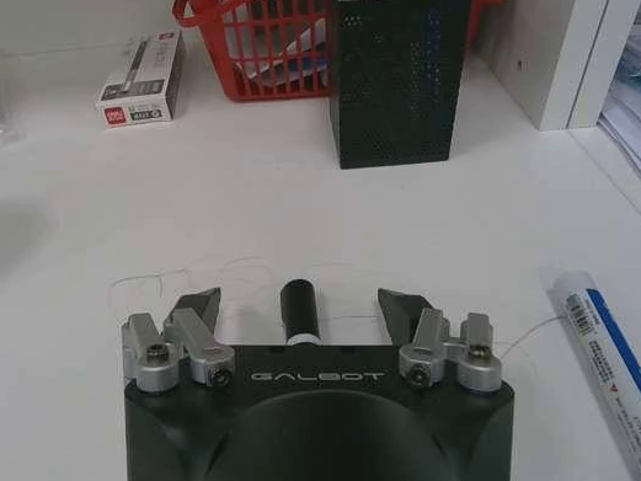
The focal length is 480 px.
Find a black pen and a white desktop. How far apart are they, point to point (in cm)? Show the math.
Black pen: pixel (297, 306), depth ≈ 21.6 cm
White desktop: pixel (73, 263), depth ≈ 27.5 cm
Gap in the image plane ≈ 12.6 cm
Depth gap = 27.5 - 21.6 = 5.9 cm
Total distance = sqrt(gap in the image plane^2 + depth gap^2) = sqrt(12.6^2 + 5.9^2) = 13.9 cm
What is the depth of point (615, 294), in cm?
22.4
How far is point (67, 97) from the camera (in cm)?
44.6
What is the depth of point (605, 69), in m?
0.301
